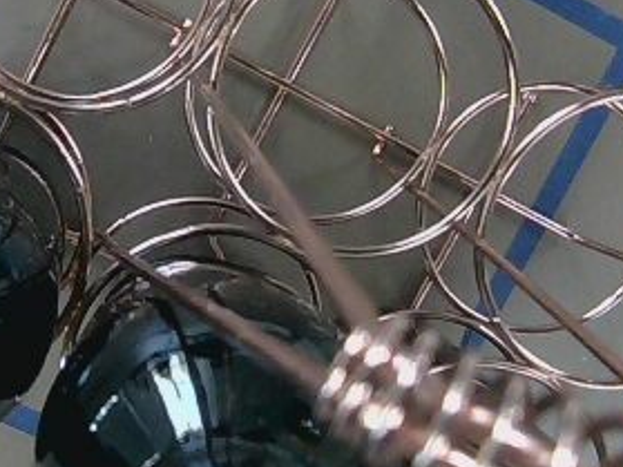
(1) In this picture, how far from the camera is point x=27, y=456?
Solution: About 15.8 inches
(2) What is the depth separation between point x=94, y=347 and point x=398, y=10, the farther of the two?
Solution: About 7.9 inches
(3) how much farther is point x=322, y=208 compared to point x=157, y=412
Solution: About 9.0 inches
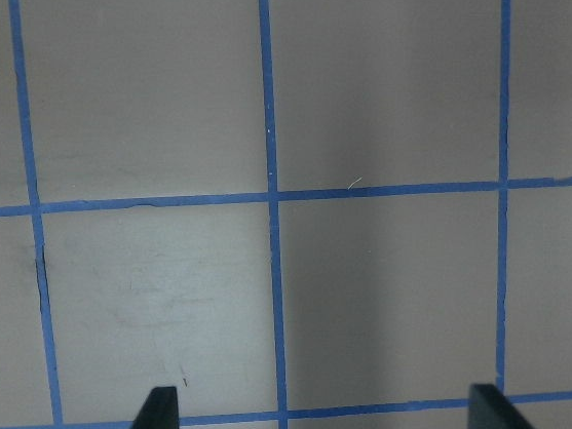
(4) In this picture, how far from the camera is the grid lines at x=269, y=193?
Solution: About 19.2 inches
